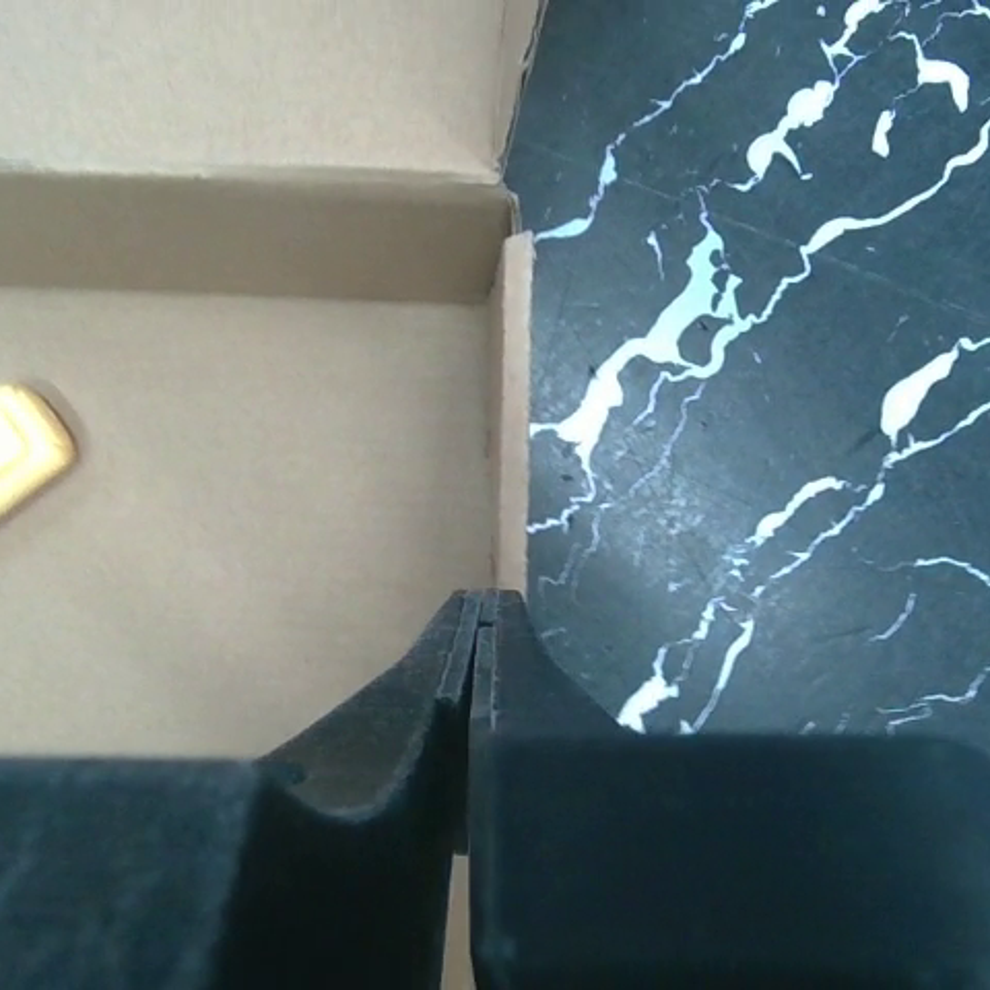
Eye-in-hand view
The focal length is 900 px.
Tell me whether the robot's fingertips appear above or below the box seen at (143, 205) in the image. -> Below
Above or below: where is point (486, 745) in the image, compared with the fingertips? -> Below
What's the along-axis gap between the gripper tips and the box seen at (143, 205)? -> 0.069 meters
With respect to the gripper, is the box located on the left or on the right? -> Left
